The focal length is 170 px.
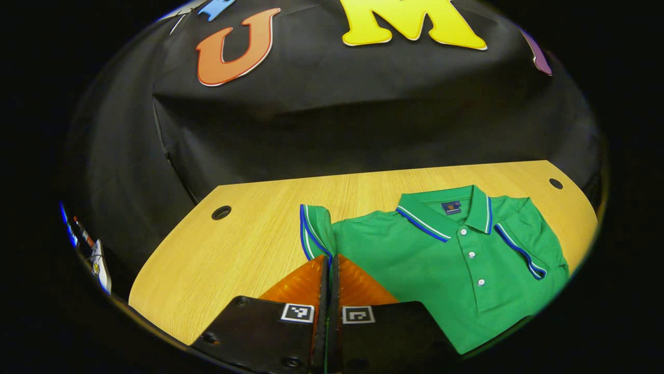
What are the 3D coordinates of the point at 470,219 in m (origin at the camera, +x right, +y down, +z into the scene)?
(0.202, 0.050, 0.175)

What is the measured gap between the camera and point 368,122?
1.137ft

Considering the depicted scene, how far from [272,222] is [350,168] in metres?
0.251

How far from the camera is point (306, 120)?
0.361 m

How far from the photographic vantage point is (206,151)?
43.6 centimetres

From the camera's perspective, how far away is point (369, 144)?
382 mm

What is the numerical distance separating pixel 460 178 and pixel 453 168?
0.176 ft

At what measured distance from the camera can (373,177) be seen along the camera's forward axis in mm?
363

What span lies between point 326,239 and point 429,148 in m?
0.368

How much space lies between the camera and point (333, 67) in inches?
10.84

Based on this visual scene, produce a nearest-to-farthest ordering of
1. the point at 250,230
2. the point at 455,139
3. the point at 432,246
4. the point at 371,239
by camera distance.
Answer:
the point at 432,246, the point at 371,239, the point at 250,230, the point at 455,139

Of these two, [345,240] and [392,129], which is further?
[392,129]

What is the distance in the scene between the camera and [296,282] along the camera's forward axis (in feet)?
0.295

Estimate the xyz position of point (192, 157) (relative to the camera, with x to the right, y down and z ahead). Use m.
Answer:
(-0.509, -0.136, 0.443)

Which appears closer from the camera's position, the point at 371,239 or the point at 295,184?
the point at 371,239

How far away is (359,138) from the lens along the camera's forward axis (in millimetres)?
377

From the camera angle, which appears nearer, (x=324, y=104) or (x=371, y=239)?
(x=371, y=239)

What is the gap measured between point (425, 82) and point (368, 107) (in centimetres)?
15.7

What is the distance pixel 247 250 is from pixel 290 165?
0.959 feet

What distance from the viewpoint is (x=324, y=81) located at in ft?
0.975

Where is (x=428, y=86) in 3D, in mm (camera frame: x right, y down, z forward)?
(216, -260, 252)

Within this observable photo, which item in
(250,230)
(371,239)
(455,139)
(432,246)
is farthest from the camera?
(455,139)

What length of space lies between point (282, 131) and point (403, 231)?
371mm
